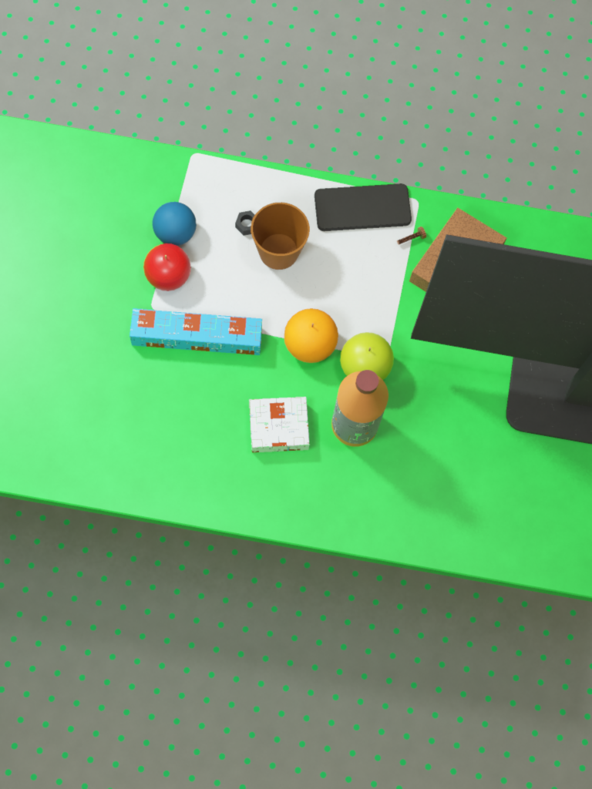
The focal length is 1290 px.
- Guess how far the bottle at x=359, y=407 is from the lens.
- 1.75 m.
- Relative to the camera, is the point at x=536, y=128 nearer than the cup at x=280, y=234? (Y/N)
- N.
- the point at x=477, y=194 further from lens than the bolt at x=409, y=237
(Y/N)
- Y.
